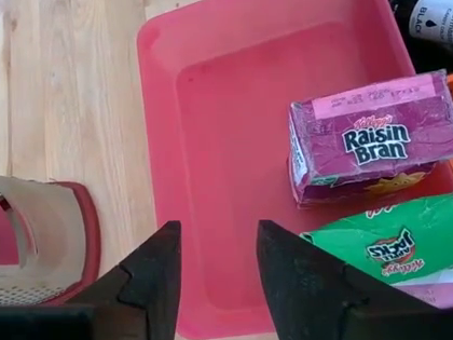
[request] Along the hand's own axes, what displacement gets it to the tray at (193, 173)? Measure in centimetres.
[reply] left: 0.3cm, then down: 5.6cm, then forward: 20.6cm
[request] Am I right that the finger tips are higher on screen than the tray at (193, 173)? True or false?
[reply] false
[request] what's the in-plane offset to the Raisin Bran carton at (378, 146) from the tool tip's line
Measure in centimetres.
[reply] right: 8.0cm, then up: 1.1cm
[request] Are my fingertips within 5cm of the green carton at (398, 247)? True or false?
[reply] false
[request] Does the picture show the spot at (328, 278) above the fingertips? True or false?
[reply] false
